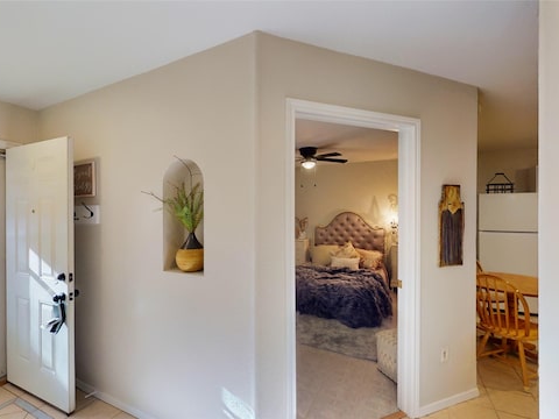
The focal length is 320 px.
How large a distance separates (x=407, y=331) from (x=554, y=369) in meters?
1.27

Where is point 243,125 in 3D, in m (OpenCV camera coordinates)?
(-0.19, -0.45, 1.69)

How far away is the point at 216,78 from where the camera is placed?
179cm

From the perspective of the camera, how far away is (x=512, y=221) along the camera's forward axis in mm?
4324

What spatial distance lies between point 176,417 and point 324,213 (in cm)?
468

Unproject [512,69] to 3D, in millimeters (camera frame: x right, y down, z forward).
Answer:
(1539, -929, 2199)

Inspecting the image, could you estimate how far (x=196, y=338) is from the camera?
1.89m

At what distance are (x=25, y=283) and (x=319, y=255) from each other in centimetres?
435

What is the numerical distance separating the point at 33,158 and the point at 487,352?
4.46 metres

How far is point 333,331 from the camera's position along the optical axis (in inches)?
151

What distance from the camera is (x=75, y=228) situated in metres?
2.50

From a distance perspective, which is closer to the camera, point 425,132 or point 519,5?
point 519,5

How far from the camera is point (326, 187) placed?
20.4 ft

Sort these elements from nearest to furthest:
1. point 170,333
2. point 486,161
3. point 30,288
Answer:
point 170,333
point 30,288
point 486,161

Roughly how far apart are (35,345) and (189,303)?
1.44 meters

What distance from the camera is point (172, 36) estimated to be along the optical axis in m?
1.65

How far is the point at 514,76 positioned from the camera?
2.32 meters

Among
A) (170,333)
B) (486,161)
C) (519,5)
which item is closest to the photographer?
(519,5)

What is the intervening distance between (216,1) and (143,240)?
1.48 meters

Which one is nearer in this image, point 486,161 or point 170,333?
point 170,333

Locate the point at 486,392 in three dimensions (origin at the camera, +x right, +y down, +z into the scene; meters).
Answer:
(1.63, 1.46, 2.62)

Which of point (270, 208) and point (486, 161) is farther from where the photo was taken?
point (486, 161)

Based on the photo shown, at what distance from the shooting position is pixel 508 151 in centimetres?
522
